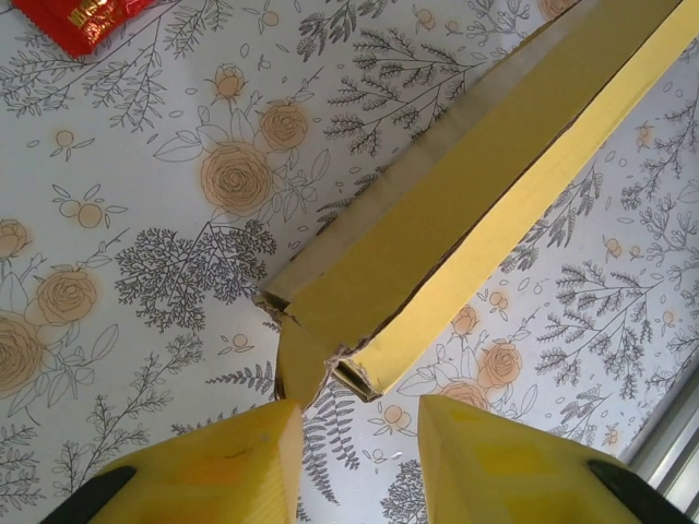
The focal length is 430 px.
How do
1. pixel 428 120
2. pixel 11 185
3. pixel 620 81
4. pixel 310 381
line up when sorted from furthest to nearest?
pixel 428 120, pixel 11 185, pixel 620 81, pixel 310 381

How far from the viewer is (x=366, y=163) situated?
0.848ft

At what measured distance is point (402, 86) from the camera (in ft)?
0.88

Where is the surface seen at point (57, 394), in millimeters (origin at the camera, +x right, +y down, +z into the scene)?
(-150, 67, 213)

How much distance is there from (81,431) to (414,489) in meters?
0.19

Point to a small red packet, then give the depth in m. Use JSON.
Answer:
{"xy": [83, 19], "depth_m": 0.213}

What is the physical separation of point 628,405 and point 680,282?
100mm

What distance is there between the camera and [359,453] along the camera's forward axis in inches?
9.74

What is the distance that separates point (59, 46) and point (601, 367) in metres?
0.37

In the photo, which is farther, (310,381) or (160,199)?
(160,199)

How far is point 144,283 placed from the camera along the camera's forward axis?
22.6 cm

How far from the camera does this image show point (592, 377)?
28.8cm

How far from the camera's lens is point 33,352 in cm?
21.2

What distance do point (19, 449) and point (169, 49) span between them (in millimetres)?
222

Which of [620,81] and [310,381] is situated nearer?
[310,381]

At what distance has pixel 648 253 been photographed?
0.30 m

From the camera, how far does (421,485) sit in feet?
0.84

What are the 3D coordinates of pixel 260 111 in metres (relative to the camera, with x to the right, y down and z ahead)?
(-0.054, -0.087, 0.245)
